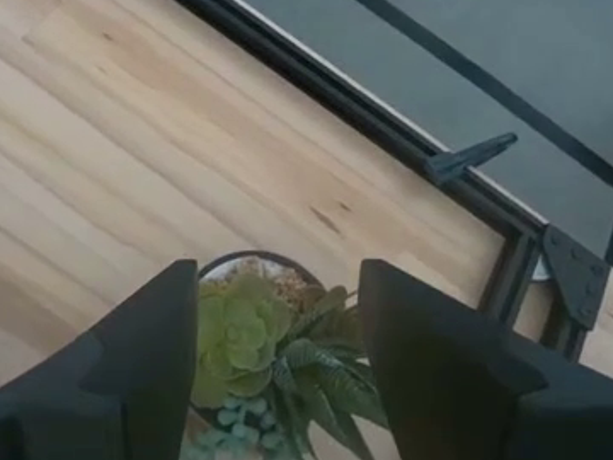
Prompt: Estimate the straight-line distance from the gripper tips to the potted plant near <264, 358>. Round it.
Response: 19 centimeters

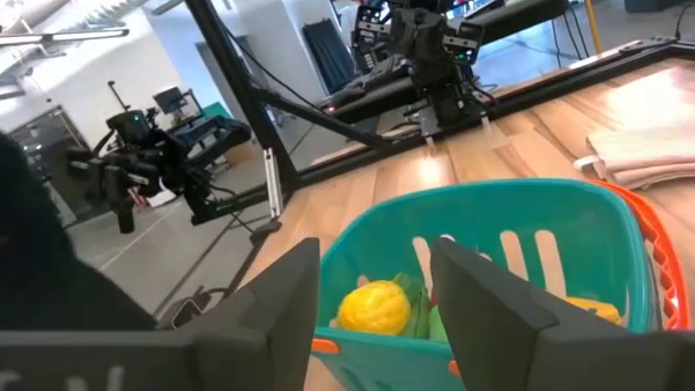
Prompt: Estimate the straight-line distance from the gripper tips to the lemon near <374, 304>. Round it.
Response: 19 centimeters

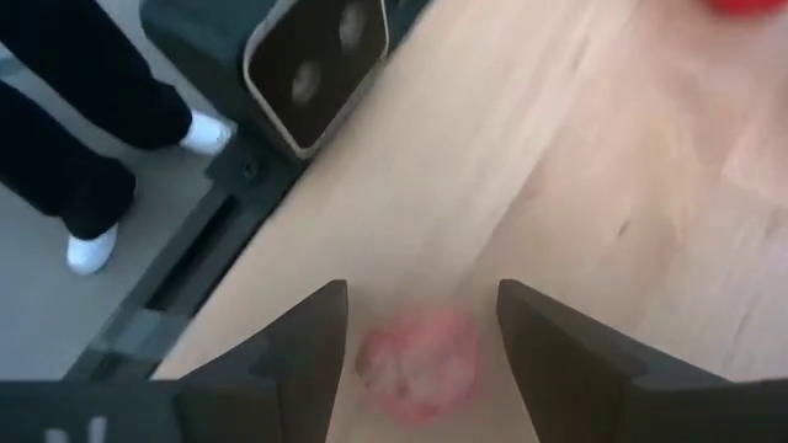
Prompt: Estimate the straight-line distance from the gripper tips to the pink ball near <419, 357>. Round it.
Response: 2 centimeters

